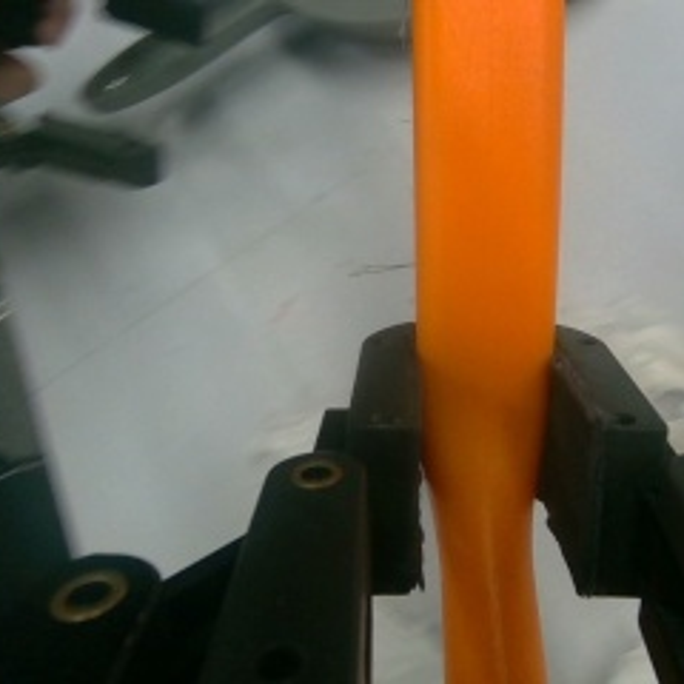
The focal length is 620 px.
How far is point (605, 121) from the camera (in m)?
0.26
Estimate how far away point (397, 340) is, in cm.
10.9
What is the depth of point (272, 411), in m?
0.24
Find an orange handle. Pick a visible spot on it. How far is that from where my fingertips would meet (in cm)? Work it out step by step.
Where the fingertips would meet: at (472, 377), depth ≈ 11.2 cm
Orange handle: at (485, 41), depth ≈ 8.2 cm
Ahead = object depth - fingertip depth = 8.2 - 11.2 = -3.0 cm
Right of the fingertips ≈ -0.1 cm
Down from the fingertips ≈ -4.6 cm
Straight-line distance = sqrt(ahead^2 + right^2 + down^2) = sqrt((-3.0)^2 + (-0.1)^2 + (-4.6)^2) = 5.5 cm
